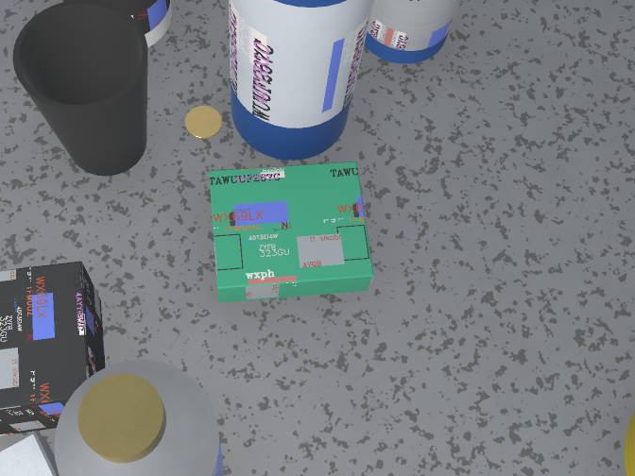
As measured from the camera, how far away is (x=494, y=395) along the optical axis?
0.475m

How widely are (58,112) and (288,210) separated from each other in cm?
13.8

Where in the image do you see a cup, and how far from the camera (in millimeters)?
(84, 72), 489 millimeters

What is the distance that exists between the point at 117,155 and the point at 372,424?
21.4 centimetres

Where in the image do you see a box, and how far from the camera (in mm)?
(289, 231), 475 mm

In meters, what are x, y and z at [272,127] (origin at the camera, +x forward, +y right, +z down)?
(0.490, -0.027, -0.065)

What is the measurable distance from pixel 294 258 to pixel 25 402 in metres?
0.163

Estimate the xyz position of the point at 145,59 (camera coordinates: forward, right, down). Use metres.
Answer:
(0.434, -0.091, -0.094)

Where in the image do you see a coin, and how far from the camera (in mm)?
(203, 122), 527 mm

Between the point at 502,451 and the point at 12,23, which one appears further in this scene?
the point at 12,23

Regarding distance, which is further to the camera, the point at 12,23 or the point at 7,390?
the point at 12,23

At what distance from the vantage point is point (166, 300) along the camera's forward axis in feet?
1.577

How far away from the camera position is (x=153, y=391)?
0.298m

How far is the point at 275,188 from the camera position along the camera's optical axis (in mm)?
485

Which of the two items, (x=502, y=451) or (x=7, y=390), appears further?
(x=502, y=451)

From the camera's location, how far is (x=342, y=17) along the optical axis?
0.400 meters

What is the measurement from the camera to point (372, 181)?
522 mm

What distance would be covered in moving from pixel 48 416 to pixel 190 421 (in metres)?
0.128

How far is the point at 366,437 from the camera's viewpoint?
0.459m

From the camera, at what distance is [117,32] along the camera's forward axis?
45.8 cm
